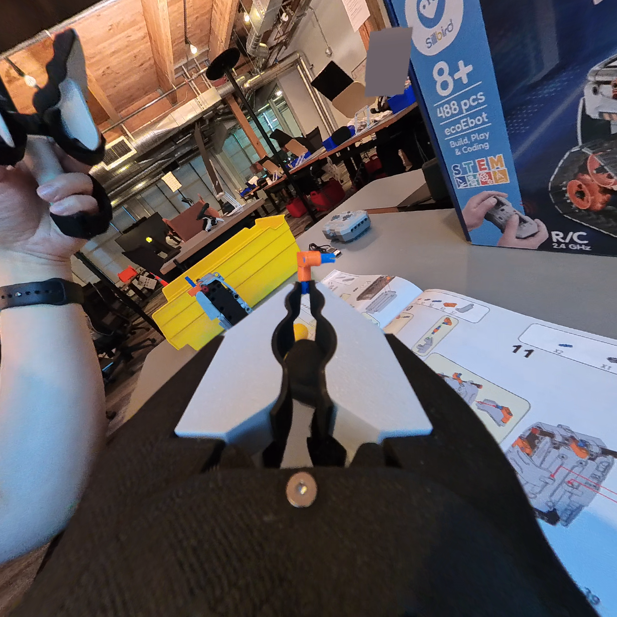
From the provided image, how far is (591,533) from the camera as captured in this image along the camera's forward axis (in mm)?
105

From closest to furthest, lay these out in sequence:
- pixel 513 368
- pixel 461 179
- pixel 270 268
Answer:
1. pixel 513 368
2. pixel 461 179
3. pixel 270 268

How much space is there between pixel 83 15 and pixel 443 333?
4009 mm

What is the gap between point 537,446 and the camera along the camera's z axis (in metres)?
0.133

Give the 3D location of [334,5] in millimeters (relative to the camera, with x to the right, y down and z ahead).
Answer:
(475, -5533, 4748)

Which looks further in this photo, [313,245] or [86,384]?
[313,245]

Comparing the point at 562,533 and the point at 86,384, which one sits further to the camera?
the point at 86,384

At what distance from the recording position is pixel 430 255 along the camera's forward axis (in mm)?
313

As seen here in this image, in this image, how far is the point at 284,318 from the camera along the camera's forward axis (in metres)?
0.104

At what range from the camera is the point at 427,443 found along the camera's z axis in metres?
0.062

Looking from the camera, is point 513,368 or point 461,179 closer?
point 513,368

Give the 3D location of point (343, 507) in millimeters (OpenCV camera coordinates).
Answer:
(6, 36, 48)

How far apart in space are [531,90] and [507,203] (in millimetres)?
82

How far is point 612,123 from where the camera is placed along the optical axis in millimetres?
142

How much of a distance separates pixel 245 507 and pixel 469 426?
0.055 meters

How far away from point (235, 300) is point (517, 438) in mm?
295

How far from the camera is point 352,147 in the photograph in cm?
255.4

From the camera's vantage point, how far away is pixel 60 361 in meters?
0.269

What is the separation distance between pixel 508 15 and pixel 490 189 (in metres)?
0.108

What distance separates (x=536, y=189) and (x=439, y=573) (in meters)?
0.250

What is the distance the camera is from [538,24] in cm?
13.9

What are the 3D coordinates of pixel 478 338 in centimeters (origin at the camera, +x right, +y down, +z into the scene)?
(12.2, 2.2, 19.1)

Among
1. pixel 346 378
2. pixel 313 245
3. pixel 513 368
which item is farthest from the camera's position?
pixel 313 245
